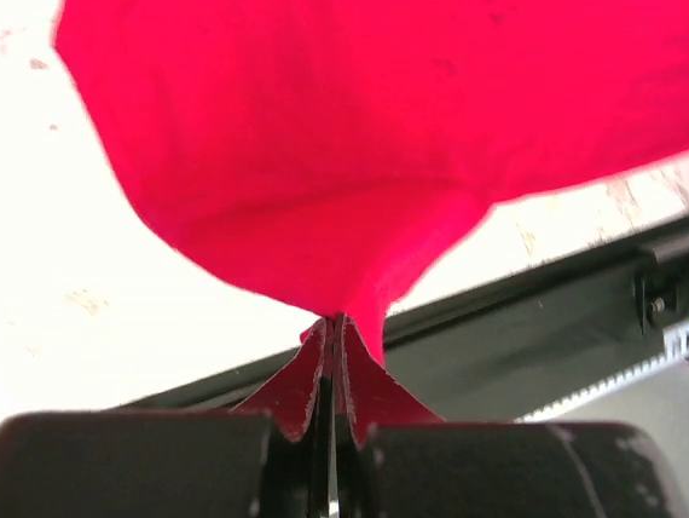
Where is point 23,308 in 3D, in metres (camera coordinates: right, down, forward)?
(-0.199, 0.030, 0.288)

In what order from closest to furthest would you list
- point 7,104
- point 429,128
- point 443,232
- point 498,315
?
point 7,104 < point 429,128 < point 443,232 < point 498,315

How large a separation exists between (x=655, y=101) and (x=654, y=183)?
7.3cm

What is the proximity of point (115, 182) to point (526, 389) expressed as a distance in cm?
37.5

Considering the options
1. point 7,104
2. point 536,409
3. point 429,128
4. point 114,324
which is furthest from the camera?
point 536,409

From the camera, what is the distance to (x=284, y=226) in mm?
323

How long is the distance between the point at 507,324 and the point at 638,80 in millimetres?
227

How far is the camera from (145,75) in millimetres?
277

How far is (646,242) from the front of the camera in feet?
1.454

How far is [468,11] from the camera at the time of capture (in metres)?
0.333

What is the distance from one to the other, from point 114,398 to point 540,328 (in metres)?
0.349

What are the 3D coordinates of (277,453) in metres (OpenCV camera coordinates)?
(-0.006, 0.017, 0.042)

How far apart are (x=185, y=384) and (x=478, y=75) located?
0.305 meters

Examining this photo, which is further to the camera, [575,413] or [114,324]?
[575,413]

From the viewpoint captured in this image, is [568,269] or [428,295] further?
[568,269]

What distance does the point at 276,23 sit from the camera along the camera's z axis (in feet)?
0.968

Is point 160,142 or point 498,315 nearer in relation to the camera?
point 160,142

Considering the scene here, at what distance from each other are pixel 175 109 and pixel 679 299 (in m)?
0.474

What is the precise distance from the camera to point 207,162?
0.302 metres

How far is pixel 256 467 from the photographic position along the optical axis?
33mm

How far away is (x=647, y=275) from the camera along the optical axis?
437 mm

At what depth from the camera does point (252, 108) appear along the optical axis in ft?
0.988

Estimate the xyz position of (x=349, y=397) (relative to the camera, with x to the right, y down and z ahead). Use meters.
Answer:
(0.001, 0.025, 0.085)
